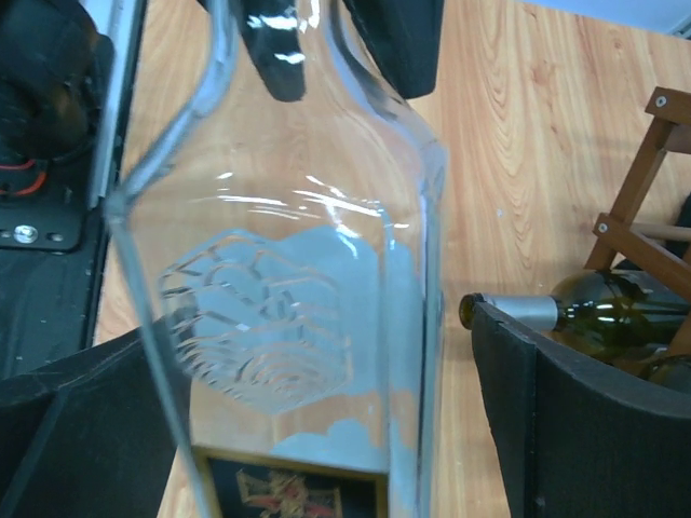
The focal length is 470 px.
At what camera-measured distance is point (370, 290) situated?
0.251 ft

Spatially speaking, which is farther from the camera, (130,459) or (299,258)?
(130,459)

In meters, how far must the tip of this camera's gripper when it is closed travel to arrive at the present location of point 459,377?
0.296

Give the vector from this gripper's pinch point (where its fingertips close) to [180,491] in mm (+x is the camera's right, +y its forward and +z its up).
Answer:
(-117, 189, -151)

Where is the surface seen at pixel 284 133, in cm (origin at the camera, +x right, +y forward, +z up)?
(-1.0, 7.8, 2.1)

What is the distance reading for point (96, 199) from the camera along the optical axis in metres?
0.376

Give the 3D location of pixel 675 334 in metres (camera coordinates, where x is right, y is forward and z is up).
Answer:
(0.251, 0.344, -0.057)

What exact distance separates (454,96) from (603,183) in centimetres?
19.6

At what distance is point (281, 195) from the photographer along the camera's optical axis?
2.93 inches

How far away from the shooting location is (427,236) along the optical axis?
0.076 meters

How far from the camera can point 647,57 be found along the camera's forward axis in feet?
1.928

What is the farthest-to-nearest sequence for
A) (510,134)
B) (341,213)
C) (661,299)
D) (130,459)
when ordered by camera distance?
(510,134), (661,299), (130,459), (341,213)

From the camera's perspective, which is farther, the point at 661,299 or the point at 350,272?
the point at 661,299

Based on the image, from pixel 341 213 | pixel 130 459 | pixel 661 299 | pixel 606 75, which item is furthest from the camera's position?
pixel 606 75

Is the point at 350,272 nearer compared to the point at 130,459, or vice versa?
the point at 350,272

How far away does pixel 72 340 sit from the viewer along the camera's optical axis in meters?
0.347

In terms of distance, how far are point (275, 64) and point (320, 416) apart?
0.065 meters

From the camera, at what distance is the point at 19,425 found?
68mm

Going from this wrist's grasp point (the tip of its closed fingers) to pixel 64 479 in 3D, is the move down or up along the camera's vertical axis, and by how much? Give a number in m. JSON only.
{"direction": "down", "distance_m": 0.019}

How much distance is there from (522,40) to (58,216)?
1.711ft

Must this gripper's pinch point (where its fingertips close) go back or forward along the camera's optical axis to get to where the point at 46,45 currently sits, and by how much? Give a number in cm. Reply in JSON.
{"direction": "forward", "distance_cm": 11.8}

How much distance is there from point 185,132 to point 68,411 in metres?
0.052

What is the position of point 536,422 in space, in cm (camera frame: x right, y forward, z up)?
(4.0, 9.5, -3.4)

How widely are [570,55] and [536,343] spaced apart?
1.881 feet

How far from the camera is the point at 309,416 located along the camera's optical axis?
0.090 metres

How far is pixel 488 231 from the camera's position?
0.460 meters

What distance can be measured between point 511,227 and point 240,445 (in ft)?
1.387
